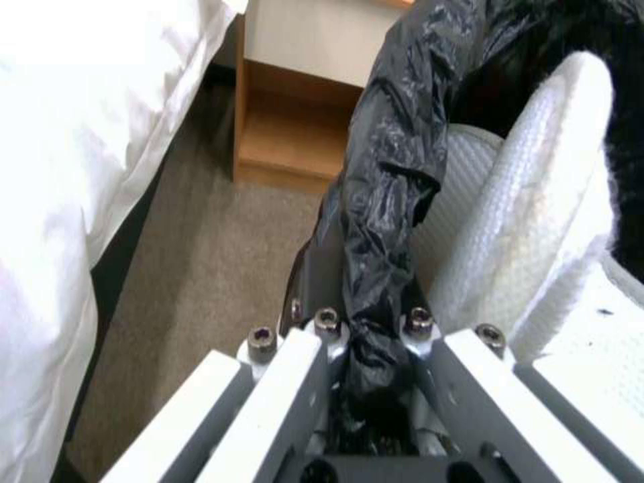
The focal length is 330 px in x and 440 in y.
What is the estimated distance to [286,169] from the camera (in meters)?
0.898

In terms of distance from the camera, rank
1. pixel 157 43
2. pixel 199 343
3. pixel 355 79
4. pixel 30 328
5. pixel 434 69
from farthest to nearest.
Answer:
pixel 355 79
pixel 199 343
pixel 157 43
pixel 30 328
pixel 434 69

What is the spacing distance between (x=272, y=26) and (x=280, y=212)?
13.68 inches

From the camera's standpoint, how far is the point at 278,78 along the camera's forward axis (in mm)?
1019

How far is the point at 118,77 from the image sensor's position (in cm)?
26.0

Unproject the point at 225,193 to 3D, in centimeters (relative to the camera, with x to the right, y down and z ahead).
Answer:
(-25.8, -8.8, 87.7)

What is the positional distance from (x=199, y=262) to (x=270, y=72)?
1.673 feet

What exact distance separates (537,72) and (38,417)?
0.324m

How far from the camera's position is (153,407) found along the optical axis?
57.2 cm

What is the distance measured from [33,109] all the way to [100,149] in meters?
0.067

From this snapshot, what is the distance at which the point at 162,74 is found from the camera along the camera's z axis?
0.350 metres

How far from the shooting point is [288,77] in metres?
1.019

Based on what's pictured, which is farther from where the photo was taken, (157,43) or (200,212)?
(200,212)

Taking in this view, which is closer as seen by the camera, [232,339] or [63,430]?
[63,430]

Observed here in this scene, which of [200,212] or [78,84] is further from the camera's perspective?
[200,212]

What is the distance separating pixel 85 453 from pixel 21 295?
17.59 inches

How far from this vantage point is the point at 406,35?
4.89 inches

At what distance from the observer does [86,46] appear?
0.221m

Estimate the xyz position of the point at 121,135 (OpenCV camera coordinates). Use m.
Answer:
(-0.167, -0.063, 0.271)

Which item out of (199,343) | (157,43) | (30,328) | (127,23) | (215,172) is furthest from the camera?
(215,172)

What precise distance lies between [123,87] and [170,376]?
0.460 metres

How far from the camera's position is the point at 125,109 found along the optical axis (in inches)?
10.76

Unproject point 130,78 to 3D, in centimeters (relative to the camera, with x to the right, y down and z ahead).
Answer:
(-16.3, -10.2, 27.9)
